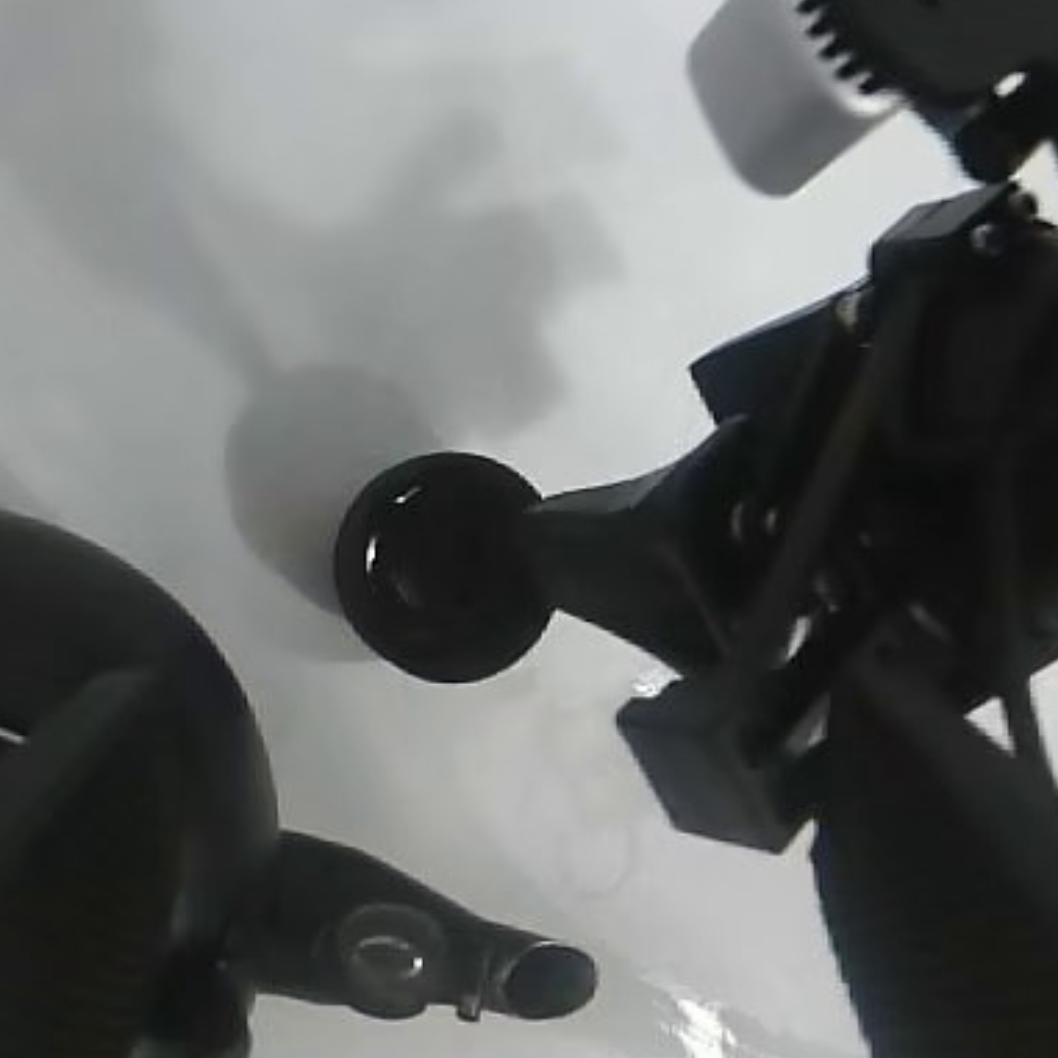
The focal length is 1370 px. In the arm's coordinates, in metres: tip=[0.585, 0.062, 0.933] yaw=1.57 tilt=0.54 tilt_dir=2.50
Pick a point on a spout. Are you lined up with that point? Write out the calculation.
Spout: at (340, 928)
Going straight down, the gripper lands at: (211, 619)
Gap right in the picture ~ 0.020 m
Gap up in the picture ~ -0.052 m
Picture right, in the arm's axes = (cos(yaw), sin(yaw)) = (cos(1.57), sin(1.57)) = (0.001, 1.000)
Picture up, in the arm's axes = (-sin(yaw), cos(yaw)) = (-1.000, 0.001)
Move = gap right * picture right + gap up * picture up = 0.020 * (0.001, 1.000) + (-0.052) * (-1.000, 0.001) = (0.052, 0.020) m
Target = tip + move = (0.585, 0.062) + (0.052, 0.020) = (0.637, 0.082) m
Distance to move = sqrt(0.052**2 + 0.020**2) = 0.056 m
Lined up (within 0.02 m)? 0.056 >= 0.02, so no
